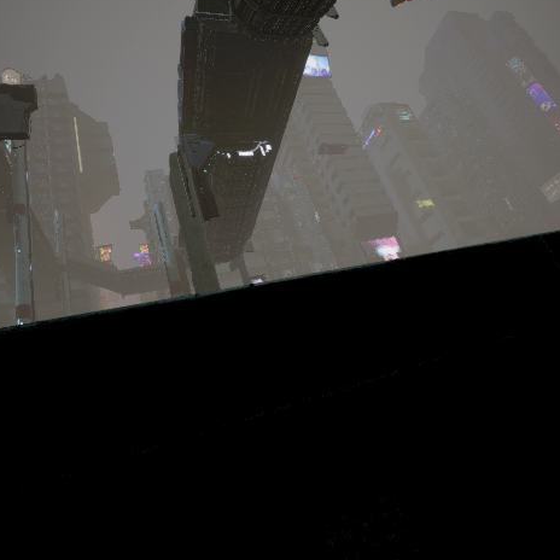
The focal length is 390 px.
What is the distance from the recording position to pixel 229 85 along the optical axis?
59.0 ft

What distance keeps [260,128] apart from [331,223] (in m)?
53.9

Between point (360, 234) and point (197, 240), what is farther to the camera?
point (360, 234)

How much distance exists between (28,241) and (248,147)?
71.1 feet

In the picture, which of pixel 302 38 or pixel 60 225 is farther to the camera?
pixel 60 225

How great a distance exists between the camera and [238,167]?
70.0 feet

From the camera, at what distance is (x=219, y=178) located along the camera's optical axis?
72.9 ft

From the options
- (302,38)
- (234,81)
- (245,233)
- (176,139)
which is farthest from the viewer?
(176,139)

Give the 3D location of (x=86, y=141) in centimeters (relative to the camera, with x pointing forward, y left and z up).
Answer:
(7068, 3487, 2524)

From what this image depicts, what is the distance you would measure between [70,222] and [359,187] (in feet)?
160

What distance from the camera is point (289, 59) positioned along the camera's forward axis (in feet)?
57.9

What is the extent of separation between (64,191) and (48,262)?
66.4 ft

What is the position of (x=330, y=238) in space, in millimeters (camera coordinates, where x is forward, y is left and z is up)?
(72017, -9595, 8023)

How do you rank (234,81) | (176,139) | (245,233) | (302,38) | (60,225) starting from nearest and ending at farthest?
(302,38), (234,81), (245,233), (60,225), (176,139)

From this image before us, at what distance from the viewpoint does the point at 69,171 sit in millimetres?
62528

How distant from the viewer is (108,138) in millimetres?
72153

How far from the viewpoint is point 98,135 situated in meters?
72.4

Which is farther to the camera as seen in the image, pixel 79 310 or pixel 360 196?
pixel 360 196

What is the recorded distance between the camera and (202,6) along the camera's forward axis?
1544 centimetres

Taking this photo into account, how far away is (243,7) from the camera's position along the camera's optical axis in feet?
44.4

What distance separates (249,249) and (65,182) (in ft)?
145

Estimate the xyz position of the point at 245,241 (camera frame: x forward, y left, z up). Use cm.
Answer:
(2999, 258, 304)

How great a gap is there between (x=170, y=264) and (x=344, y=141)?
55562mm
